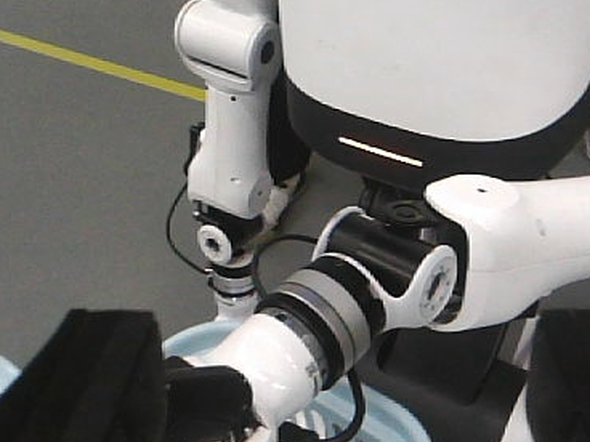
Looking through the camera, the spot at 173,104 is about 232.1 cm away.
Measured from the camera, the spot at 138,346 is 11.1 cm away.
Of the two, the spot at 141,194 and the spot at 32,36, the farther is the spot at 32,36.
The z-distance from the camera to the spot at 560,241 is 49.3 cm.
